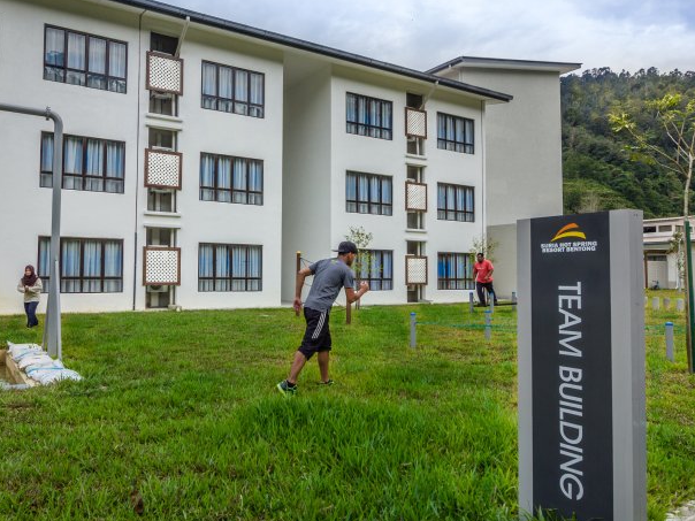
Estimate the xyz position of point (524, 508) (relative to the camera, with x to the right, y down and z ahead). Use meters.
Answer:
(0.95, 1.36, 3.10)

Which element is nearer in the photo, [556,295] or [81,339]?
[556,295]

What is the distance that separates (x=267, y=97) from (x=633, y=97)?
6386cm

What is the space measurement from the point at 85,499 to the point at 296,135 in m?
24.5

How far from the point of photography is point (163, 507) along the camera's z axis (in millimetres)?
3217

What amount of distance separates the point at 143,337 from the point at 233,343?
198 cm

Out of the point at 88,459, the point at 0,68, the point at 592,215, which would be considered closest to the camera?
the point at 592,215

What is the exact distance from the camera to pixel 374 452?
4125mm

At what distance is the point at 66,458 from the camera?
3.94 m

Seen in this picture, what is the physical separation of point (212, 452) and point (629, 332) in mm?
3001

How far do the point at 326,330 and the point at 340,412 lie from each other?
1.74 m

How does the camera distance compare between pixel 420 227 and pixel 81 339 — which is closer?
pixel 81 339

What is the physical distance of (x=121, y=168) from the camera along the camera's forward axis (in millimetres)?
18758

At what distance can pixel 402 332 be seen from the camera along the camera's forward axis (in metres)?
12.9

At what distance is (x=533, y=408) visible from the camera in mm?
3061

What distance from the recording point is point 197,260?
67.0ft

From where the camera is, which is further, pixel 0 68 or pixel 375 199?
pixel 375 199

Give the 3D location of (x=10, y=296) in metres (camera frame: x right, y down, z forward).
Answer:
(-10.76, 1.14, 16.34)

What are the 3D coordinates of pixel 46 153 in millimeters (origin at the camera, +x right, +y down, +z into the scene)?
(-10158, -3609, 17344)

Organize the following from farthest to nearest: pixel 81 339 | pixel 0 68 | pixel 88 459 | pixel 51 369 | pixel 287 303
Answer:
pixel 287 303 → pixel 0 68 → pixel 81 339 → pixel 51 369 → pixel 88 459

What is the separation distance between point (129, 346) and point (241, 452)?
6351mm

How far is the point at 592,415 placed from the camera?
2839 mm

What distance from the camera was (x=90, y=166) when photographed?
59.4 feet
